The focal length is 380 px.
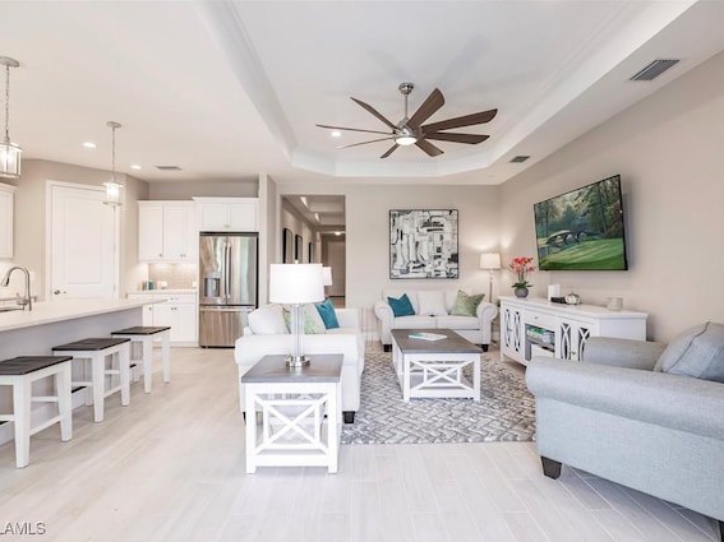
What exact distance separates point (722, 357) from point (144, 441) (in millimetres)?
3552

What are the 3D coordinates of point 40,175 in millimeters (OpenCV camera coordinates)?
(-4313, -1285, 5102)

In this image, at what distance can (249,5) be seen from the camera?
2.42 m

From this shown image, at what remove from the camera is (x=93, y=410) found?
3315 millimetres

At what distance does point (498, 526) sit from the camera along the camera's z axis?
5.93 ft

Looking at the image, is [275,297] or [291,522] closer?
[291,522]

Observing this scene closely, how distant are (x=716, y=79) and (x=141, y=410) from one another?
204 inches

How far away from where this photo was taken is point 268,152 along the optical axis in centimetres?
475

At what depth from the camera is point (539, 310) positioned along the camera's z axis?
4092mm

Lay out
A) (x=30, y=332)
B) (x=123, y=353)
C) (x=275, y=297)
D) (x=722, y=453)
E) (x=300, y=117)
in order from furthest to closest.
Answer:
1. (x=300, y=117)
2. (x=123, y=353)
3. (x=30, y=332)
4. (x=275, y=297)
5. (x=722, y=453)

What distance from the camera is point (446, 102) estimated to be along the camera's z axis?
3.92m

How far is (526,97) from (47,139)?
17.3ft

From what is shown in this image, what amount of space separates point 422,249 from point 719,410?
5.16 m

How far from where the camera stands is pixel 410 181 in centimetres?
637

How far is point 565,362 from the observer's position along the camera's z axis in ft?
6.85

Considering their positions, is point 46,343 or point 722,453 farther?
point 46,343

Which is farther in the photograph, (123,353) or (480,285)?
(480,285)

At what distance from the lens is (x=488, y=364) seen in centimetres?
488

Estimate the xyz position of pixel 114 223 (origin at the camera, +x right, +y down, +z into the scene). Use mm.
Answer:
(-3696, -706, 5671)

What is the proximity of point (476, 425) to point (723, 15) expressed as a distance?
304 cm

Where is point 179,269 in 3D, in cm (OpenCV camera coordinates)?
(-305, -2, 635)

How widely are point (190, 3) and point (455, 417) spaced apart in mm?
3346

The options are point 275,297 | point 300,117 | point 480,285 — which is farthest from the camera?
point 480,285
